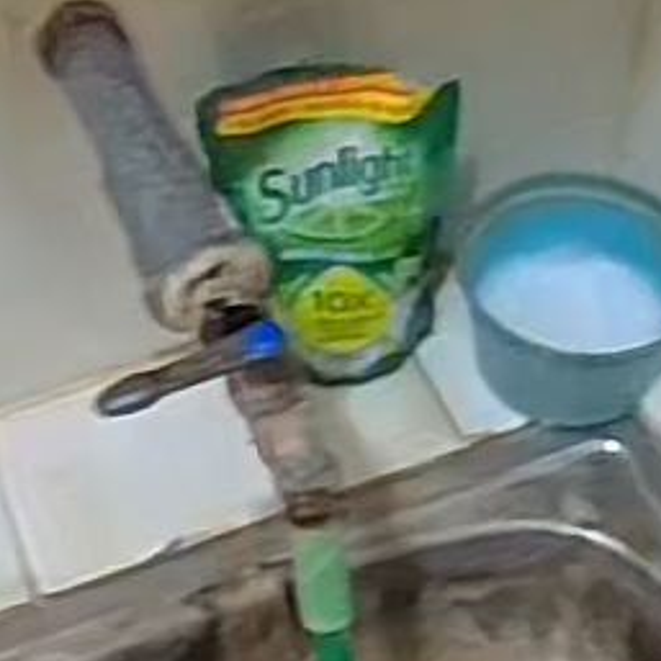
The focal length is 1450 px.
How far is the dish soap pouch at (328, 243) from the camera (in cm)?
63.3
